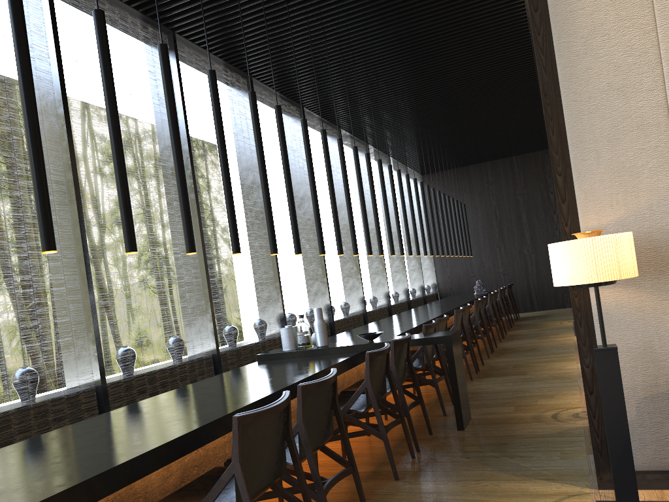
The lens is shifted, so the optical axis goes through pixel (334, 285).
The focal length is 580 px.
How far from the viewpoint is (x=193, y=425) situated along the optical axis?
275 cm

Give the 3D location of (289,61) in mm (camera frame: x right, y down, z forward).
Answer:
(-521, -2606, 6728)

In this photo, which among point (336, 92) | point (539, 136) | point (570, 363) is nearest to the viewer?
point (570, 363)

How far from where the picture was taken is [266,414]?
7.58 ft

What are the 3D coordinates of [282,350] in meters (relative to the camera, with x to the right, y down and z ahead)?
(-0.48, 0.60, 5.36)

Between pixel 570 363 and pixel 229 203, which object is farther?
pixel 570 363

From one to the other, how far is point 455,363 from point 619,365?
6.38ft

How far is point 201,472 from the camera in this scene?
3199 millimetres

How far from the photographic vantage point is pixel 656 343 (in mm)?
2954

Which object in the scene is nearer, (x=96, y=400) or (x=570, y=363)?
(x=96, y=400)

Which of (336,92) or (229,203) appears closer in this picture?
(229,203)

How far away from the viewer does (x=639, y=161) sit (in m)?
2.95

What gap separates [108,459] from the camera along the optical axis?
231cm

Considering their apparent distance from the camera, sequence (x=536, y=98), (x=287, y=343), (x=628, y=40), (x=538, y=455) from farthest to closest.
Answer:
1. (x=536, y=98)
2. (x=287, y=343)
3. (x=538, y=455)
4. (x=628, y=40)

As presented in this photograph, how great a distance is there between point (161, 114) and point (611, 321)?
4244 mm

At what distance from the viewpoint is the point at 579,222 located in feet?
10.1

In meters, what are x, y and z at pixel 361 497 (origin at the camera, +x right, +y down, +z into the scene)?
(0.15, 1.14, 3.11)

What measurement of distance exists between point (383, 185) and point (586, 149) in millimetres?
4555

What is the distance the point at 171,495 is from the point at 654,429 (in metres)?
2.40

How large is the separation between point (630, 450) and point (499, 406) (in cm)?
249

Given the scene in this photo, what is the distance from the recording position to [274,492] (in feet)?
9.49

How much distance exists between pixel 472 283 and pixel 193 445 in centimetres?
1310

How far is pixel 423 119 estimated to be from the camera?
9926 mm
